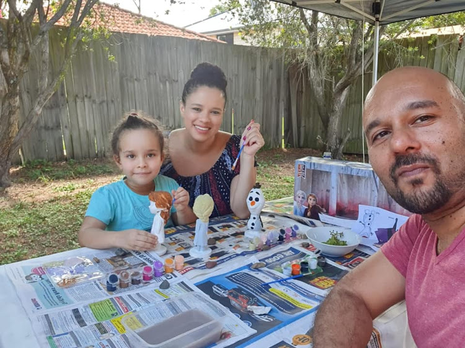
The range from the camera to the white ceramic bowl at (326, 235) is 132 centimetres.
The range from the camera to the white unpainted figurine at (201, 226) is 124 centimetres.
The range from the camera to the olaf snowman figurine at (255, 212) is 136 centimetres.
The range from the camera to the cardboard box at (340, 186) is 144 centimetres.
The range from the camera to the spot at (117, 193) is 139 centimetres.
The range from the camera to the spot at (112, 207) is 136 centimetres.
